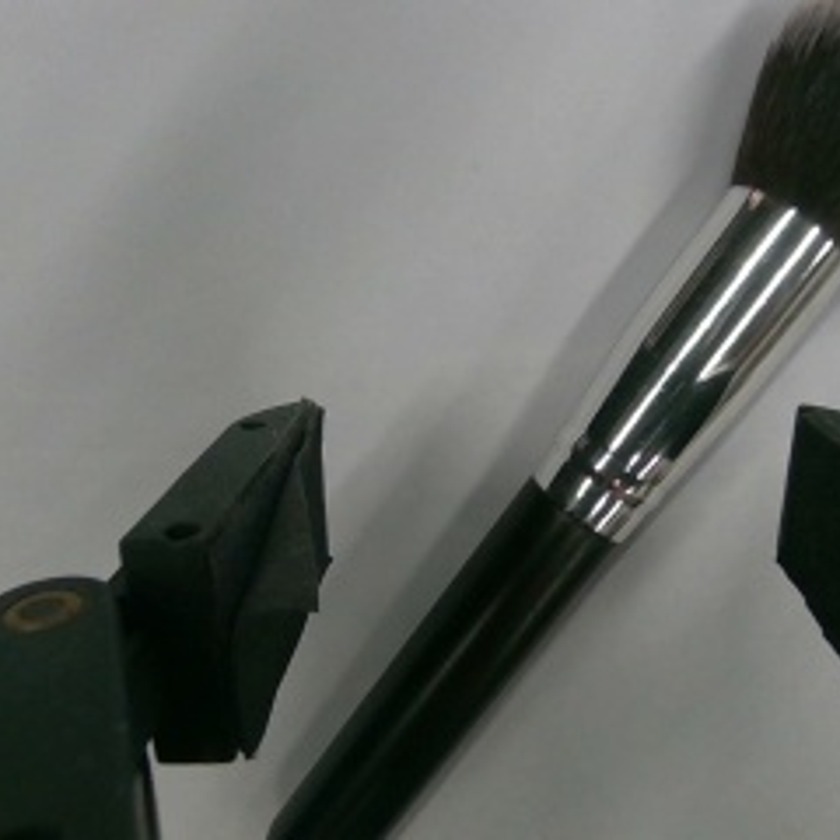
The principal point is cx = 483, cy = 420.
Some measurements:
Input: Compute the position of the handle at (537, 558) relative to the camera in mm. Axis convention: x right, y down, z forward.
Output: (8, 20, 109)
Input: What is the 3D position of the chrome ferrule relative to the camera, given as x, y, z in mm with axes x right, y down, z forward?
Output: (36, -19, 102)
